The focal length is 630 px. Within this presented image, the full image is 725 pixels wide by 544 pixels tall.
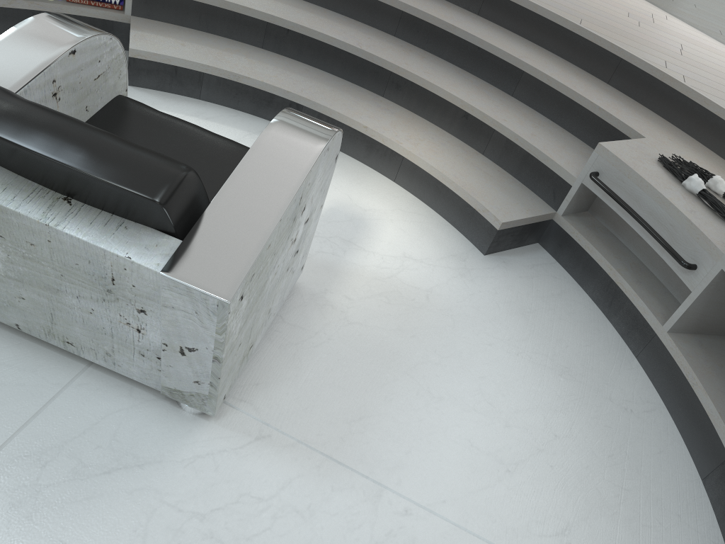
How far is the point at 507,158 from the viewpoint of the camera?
2.79 meters

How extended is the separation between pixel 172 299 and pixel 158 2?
2108mm

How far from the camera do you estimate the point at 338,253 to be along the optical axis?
2291 millimetres

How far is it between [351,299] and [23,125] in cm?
120

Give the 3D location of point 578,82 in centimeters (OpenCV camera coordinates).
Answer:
(102, -80, 296)

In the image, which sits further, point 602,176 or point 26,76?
point 602,176

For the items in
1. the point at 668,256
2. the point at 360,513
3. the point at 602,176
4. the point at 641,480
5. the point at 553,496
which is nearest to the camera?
the point at 360,513

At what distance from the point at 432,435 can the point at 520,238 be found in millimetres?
1132

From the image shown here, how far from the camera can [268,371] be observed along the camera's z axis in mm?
1790

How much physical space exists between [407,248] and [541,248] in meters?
0.68

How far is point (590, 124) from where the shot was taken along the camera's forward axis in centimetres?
283

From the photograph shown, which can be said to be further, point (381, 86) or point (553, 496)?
point (381, 86)

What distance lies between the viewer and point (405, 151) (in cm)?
270

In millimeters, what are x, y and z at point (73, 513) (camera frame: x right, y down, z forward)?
(-620, 559, 1345)

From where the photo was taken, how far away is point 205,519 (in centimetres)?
142

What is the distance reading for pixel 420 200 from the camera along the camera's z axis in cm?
275

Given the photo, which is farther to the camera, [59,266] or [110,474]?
[110,474]

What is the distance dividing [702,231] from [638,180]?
32 centimetres

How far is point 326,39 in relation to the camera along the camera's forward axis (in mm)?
2969

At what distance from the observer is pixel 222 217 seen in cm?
133

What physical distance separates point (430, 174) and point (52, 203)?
5.54ft

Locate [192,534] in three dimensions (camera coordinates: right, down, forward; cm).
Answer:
(-37, 62, 139)

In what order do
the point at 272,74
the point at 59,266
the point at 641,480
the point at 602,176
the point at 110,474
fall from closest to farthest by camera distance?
the point at 59,266
the point at 110,474
the point at 641,480
the point at 602,176
the point at 272,74
